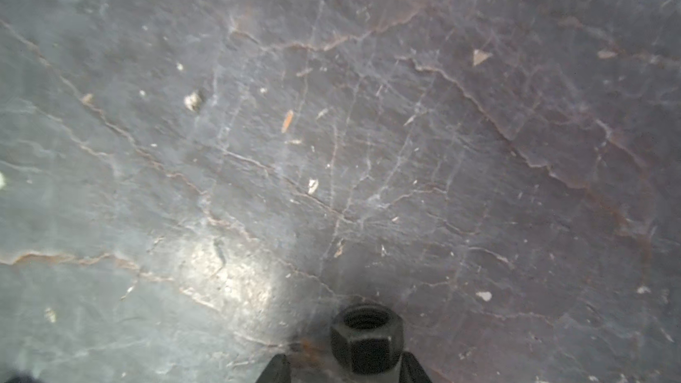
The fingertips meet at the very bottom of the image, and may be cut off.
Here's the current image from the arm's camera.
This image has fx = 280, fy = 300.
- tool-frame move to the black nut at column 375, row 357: 0.4 inches right, then 0.4 inches up, then 0.1 inches back
